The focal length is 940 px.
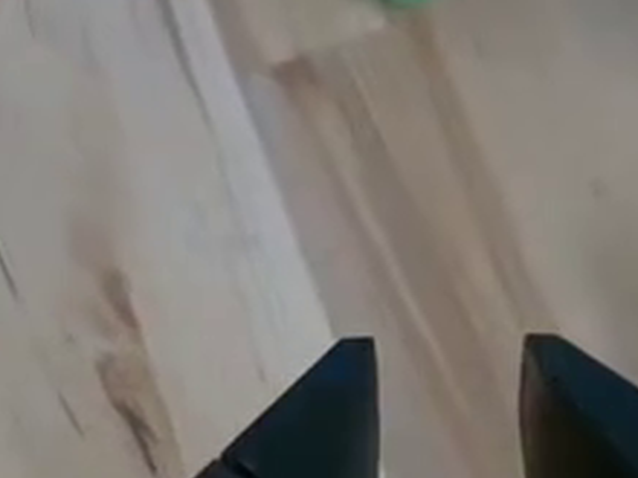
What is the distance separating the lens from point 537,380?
94mm

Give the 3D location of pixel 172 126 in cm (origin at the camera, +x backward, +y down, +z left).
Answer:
(-24.8, -3.0, 3.8)

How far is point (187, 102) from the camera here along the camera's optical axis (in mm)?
249

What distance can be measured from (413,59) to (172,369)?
0.337ft

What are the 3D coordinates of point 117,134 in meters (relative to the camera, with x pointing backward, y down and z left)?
(-0.247, -0.027, 0.052)

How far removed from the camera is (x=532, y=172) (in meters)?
0.243

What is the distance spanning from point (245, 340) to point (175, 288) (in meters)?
0.022

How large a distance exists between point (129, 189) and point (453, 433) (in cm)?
10.2

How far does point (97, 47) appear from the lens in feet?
0.832

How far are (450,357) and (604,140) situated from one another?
7.1 centimetres

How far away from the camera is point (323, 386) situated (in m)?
0.090

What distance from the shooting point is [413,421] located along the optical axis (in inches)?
8.99

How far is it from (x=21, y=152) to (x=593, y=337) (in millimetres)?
153

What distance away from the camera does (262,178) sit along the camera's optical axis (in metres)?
0.244

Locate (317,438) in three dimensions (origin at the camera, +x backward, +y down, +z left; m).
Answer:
(-0.077, 0.016, 0.000)

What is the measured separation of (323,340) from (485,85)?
8.1 cm

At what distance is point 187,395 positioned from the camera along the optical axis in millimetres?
231

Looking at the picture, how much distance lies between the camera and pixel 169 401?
0.231 metres
